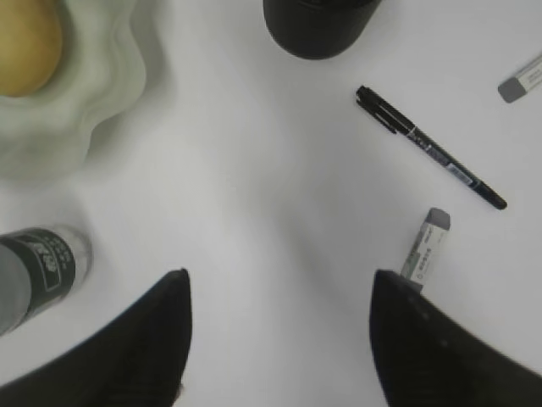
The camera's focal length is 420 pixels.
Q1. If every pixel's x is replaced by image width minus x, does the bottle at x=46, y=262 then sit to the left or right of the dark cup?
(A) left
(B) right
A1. B

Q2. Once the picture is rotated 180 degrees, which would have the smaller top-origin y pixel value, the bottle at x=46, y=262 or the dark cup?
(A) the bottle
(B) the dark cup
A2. A

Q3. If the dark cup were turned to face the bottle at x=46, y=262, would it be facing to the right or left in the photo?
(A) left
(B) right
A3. A

